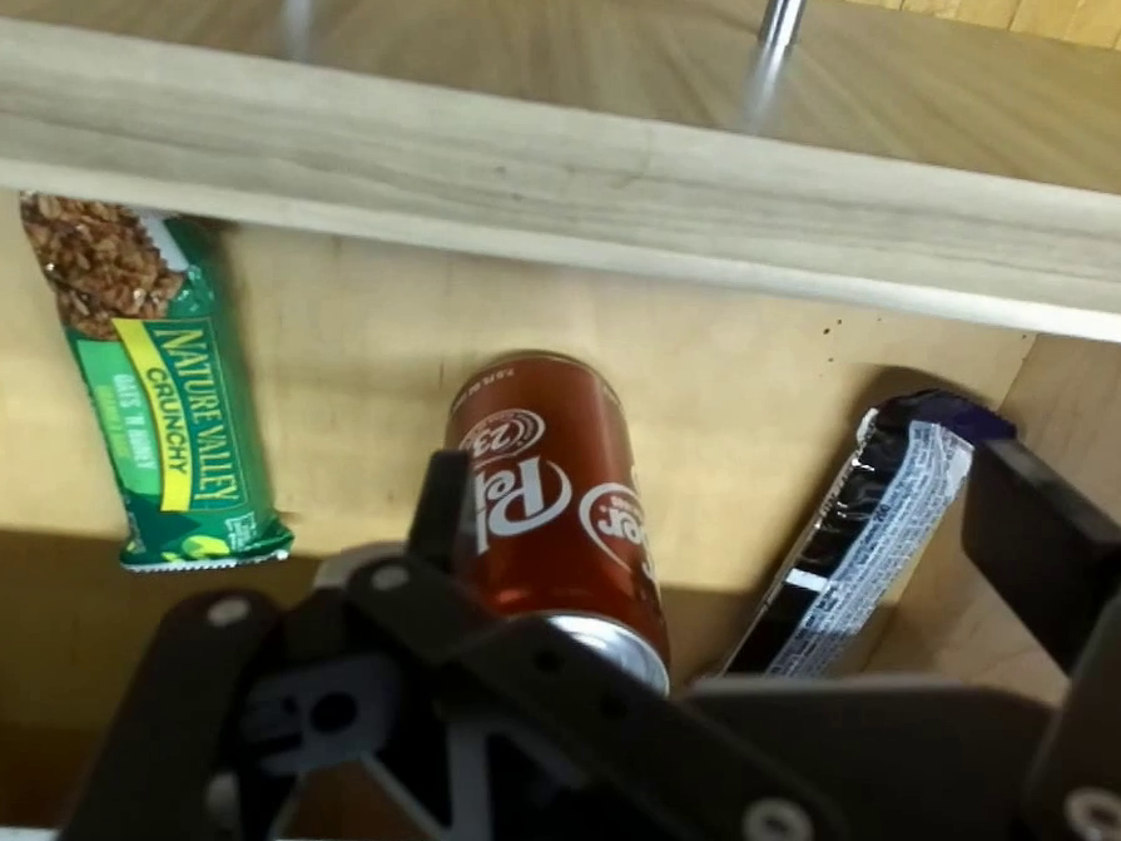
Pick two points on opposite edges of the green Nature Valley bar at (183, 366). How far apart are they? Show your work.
Real size ~ 4.2 cm
Opposite edges: (87, 395), (240, 350)
Apparent size = sqrt((240 - 87)**2 + (395 - 350)**2) = 159 px
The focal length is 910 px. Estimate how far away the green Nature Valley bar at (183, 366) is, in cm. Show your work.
Distance from the camera = focal length * real size / apparent size = 910 * 4.2 / 159 = 24.0 cm
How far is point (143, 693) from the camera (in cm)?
9.1
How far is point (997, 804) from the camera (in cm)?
7.9
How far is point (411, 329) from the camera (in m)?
0.271
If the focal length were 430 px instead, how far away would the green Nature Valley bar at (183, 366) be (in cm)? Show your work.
Distance from the camera = focal length * real size / apparent size = 430 * 4.2 / 159 = 11.4 cm
